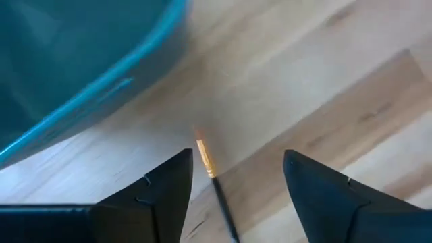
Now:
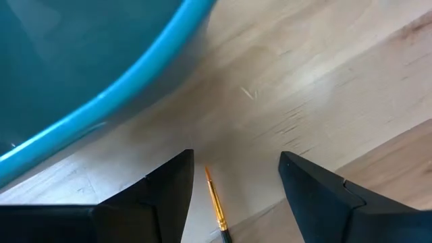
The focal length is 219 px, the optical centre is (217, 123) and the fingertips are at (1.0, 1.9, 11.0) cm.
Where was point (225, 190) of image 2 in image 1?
[213, 146]
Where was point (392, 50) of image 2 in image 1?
[321, 34]
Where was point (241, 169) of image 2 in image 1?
[224, 129]
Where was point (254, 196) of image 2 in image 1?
[236, 150]
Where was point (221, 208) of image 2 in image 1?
[209, 159]
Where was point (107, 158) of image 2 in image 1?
[119, 131]
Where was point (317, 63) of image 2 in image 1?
[271, 46]
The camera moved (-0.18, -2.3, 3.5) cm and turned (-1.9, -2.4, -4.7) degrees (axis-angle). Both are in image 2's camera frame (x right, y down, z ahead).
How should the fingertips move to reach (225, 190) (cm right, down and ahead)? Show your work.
In image 1: (213, 146)
Lens distortion: small
Without the rotation = (213, 146) rotated by (1.9, 2.4, 4.7) degrees = (221, 139)
Disparity in y = 139 - 190 = -51 px
Pixels from centre = 139 - 123 = 16 px
Depth = (focal length × move down - pixels from centre × move ahead) / disparity = (219 × (-2.3) - 16 × 3.5) / (-51) = (-503.7 - 56) / (-51) = -559.7 / (-51) = 11.0 cm
Right of the camera = (x - centre x) × depth / focal length = (225 - 217) × 11.0 / 219 = 0.4 cm
Down from the camera = (y - centre y) × depth / focal length = (190 - 123) × 11.0 / 219 = 3.4 cm
Offset = (right, down, depth) - fingertips = (0.4, 3.4, 11.0) - (1.0, 1.9, 11.0) = (-0.6, 1.5, 0.0) cm
Between the fingers? maybe
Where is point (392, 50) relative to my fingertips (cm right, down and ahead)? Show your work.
In image 1: (321, 34)
Lens distortion: small
Without the rotation = (321, 34) rotated by (1.9, 2.4, 4.7) degrees = (342, 33)
Disparity in x = 342 - 392 = -50 px
Pixels from centre = 342 - 217 = 125 px
Depth = (focal length × move right - pixels from centre × move ahead) / disparity = (219 × (-0.18) - 125 × 3.5) / (-50) = (-39.42 - 437.5) / (-50) = -476.92 / (-50) = 9.5 cm
Right of the camera = (x - centre x) × depth / focal length = (392 - 217) × 9.5 / 219 = 7.6 cm
Down from the camera = (y - centre y) × depth / focal length = (50 - 123) × 9.5 / 219 = -3.2 cm
Offset = (right, down, depth) - fingertips = (7.6, -3.2, 9.5) - (1.0, 1.9, 11.0) = (6.6, -5.1, -1.5) cm
Between the fingers? no
